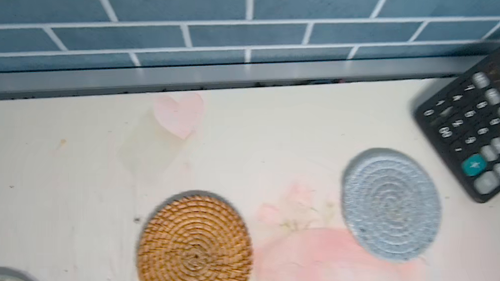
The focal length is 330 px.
Operator: How wide do my fingers need to spread to hold the blue-grey coaster at x=391, y=208 (inches)?
Robot: roughly 4.1 inches
Operator: What's the depth to the tan coaster at x=196, y=241 (inches)?
Robot: roughly 12.6 inches
